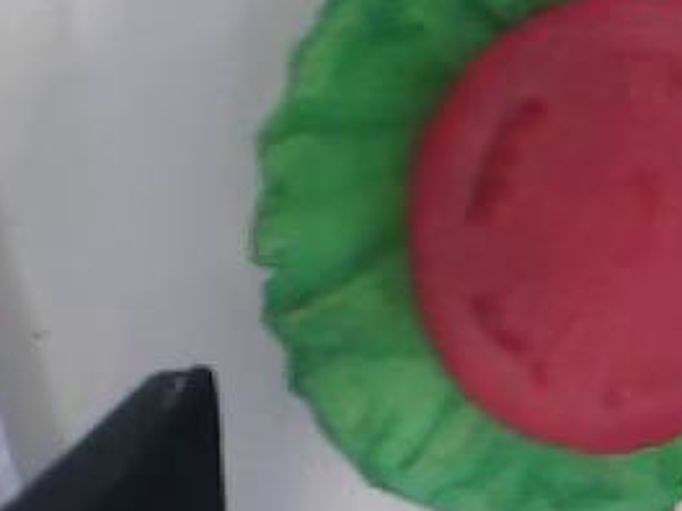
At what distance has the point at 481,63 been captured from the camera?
0.658 feet

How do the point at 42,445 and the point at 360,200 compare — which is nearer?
the point at 360,200

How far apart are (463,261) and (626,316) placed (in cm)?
2.8

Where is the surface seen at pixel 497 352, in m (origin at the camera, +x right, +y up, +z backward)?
(0.025, -0.016, -0.207)

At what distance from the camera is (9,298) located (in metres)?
0.22

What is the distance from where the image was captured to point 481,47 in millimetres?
204

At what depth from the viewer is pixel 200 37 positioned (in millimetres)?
213

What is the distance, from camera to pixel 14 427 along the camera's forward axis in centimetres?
22.5

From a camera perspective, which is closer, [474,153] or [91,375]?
[474,153]

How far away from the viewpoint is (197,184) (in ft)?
0.72

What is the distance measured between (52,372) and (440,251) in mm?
71

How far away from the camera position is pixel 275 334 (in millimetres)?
212

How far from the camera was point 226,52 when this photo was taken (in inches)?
8.47

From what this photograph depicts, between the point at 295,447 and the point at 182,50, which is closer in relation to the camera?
the point at 182,50

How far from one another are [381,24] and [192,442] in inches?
4.05

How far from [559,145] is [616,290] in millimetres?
26

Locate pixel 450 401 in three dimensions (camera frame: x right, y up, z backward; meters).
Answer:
(0.019, -0.025, -0.224)

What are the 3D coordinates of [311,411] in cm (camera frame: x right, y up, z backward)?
(-0.5, -2.8, -23.8)

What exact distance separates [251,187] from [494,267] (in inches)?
1.86

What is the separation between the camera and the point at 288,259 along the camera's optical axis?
20.6cm
